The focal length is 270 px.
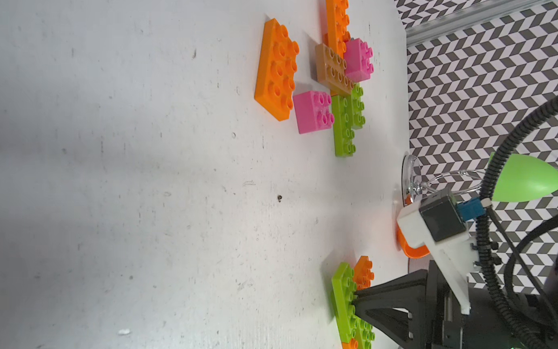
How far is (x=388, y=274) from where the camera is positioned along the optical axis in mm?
465

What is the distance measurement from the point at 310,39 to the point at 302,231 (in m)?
0.185

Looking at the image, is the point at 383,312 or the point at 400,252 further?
the point at 400,252

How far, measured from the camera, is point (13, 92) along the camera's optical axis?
0.108 m

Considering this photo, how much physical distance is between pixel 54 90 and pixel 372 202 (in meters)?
0.393

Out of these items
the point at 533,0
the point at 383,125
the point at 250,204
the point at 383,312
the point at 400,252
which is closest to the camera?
the point at 250,204

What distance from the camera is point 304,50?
0.925ft

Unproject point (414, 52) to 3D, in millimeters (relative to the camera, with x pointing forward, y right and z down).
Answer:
(780, 389, -318)

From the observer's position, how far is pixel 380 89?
50.0 cm

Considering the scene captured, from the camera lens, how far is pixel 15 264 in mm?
100

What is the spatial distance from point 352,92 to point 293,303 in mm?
232

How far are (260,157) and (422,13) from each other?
2.366 feet

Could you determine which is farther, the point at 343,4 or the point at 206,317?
the point at 343,4

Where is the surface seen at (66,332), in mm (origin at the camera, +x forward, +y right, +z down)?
(107, -82, 58)

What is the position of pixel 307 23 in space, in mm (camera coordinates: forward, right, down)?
(290, 32, -140)

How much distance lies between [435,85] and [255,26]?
70.1 cm

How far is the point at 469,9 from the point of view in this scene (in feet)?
2.249

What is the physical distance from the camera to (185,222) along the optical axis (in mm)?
153

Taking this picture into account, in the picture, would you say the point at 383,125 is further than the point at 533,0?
No

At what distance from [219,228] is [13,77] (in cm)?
10.5

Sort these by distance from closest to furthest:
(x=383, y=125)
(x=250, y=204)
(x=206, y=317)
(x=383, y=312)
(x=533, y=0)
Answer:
(x=206, y=317), (x=250, y=204), (x=383, y=312), (x=383, y=125), (x=533, y=0)

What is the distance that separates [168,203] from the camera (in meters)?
0.147

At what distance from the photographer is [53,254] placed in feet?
0.355
